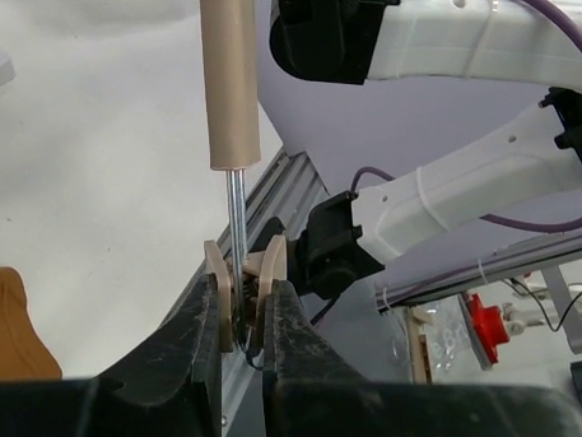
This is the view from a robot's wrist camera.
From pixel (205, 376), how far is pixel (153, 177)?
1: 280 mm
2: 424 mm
2
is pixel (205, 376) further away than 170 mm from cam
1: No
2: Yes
1
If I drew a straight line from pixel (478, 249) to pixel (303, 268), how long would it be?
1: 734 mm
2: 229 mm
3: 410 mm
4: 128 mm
3
